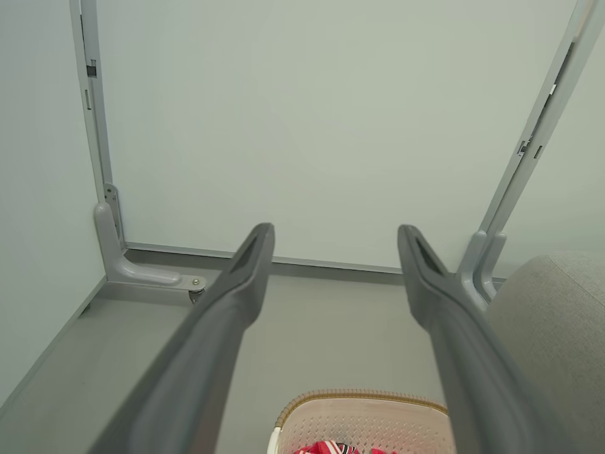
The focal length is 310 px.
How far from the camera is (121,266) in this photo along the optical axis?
698 millimetres

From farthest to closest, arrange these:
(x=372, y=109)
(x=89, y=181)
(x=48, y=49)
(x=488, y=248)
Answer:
1. (x=488, y=248)
2. (x=372, y=109)
3. (x=89, y=181)
4. (x=48, y=49)

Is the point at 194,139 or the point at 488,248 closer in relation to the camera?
the point at 194,139

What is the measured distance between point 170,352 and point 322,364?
68.0cm

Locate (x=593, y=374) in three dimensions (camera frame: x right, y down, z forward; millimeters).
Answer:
(441, 227, 422)

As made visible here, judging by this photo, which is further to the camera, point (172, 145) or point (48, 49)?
point (172, 145)

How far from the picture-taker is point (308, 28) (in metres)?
0.594

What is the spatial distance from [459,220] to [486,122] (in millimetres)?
268

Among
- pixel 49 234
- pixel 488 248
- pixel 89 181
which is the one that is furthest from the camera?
pixel 488 248

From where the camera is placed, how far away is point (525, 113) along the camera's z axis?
68.5 cm

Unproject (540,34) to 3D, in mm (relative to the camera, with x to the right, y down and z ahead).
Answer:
(517, -419, 600)

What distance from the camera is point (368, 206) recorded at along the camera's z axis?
796 millimetres

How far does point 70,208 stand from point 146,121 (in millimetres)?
240

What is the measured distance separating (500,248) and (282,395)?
72.2cm

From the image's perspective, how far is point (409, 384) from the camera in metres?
0.660

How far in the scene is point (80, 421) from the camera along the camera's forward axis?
533mm

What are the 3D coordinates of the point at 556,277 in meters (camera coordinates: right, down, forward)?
(0.476, 0.095, 0.536)

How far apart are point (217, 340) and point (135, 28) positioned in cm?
72.0

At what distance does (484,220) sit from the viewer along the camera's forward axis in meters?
0.828

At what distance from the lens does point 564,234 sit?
0.856 meters

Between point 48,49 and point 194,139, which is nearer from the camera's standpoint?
point 48,49

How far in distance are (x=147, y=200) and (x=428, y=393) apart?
30.72 inches

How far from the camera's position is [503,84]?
2.134 ft
